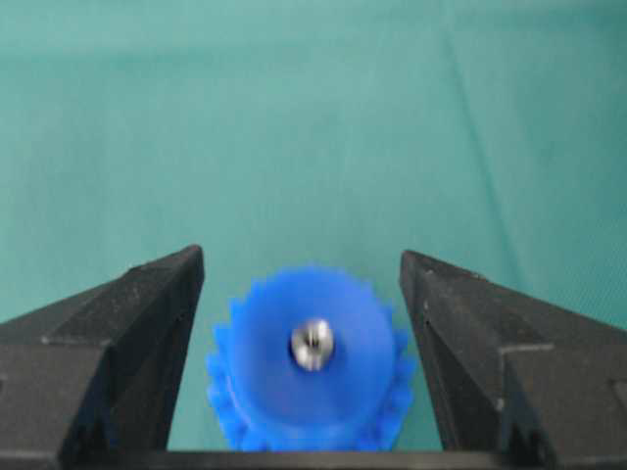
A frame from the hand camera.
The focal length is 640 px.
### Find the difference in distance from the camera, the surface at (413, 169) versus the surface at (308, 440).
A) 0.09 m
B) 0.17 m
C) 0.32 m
A)

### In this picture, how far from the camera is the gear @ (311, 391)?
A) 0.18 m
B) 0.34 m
A)

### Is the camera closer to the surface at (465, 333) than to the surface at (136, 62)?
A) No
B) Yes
B)

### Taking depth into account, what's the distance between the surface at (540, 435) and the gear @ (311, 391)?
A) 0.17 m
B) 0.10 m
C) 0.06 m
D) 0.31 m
B)

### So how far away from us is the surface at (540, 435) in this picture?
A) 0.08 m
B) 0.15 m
A)

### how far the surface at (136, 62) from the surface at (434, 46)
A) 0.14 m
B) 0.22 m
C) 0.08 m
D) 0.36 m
A)

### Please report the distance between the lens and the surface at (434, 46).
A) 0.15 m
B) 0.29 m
B)

